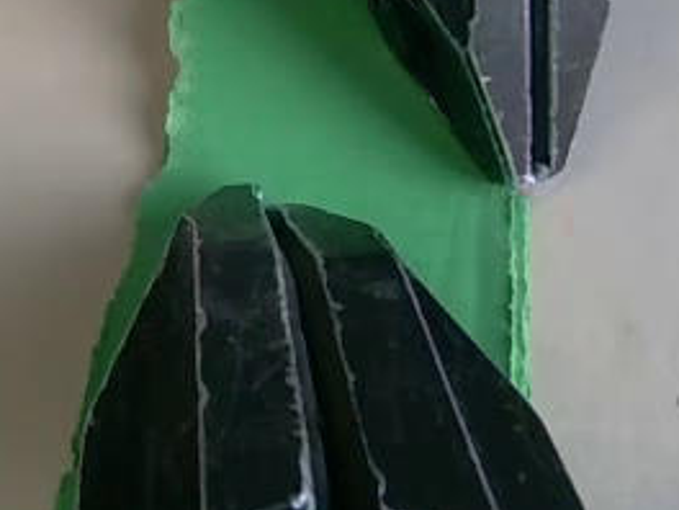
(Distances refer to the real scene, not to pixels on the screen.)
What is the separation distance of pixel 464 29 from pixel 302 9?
0.079 feet

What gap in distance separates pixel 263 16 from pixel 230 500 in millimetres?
70

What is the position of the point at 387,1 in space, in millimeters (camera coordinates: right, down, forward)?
(5, -28, 110)

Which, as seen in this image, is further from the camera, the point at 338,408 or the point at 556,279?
the point at 556,279

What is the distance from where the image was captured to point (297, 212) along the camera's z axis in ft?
0.314

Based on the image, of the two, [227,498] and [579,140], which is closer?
[227,498]

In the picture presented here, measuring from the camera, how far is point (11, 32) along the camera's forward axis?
111 millimetres

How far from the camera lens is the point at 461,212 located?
11.1 centimetres

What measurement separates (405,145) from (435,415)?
0.163ft

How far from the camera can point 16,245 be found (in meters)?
0.105

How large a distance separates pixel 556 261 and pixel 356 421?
0.161 feet

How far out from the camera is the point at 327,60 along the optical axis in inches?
4.54

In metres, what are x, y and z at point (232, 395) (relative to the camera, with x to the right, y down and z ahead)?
(-0.007, 0.009, 0.066)

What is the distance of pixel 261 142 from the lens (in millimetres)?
112

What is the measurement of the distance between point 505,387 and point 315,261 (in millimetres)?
17

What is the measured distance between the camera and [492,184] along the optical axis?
0.112 metres

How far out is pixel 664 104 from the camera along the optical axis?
0.377 ft

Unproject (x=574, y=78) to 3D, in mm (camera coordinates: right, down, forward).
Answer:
(24, -18, 106)

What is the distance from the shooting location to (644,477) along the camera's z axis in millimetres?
104

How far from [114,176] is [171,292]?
0.036 meters
